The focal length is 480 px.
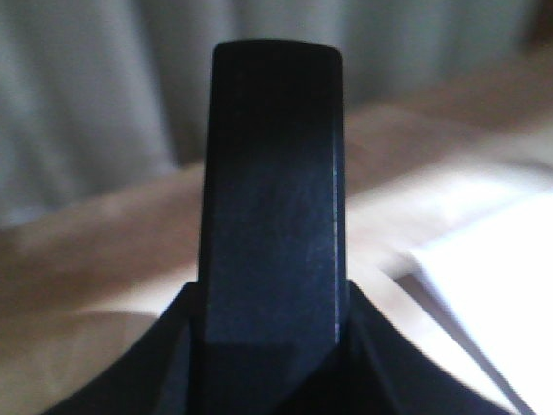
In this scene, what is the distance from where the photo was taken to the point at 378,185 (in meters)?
0.33

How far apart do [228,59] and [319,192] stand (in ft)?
0.12

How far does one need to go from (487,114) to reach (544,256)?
0.14 meters

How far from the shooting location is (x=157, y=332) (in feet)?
0.31

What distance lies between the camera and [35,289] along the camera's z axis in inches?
11.36

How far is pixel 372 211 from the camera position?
312 millimetres

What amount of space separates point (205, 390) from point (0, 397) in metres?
0.21

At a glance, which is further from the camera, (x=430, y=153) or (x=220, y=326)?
(x=430, y=153)

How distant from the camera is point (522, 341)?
10.09 inches

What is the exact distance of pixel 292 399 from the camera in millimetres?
86

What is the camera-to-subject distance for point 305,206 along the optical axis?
0.10 m

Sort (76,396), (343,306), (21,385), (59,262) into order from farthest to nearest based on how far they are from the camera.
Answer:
(59,262), (21,385), (343,306), (76,396)

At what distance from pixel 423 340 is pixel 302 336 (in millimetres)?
194

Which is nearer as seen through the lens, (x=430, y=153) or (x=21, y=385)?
(x=21, y=385)

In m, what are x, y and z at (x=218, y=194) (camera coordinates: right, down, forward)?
(-0.012, -0.002, 0.095)

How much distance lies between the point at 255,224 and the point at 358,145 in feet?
0.91

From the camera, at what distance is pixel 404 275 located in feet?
0.93

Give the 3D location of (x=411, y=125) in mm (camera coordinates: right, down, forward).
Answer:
(103, -63, 366)

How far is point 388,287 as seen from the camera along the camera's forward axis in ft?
0.91

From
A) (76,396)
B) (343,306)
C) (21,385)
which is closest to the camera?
(76,396)

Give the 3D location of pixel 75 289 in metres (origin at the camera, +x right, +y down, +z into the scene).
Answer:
(-0.121, 0.049, 0.286)

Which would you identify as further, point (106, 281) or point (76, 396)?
point (106, 281)
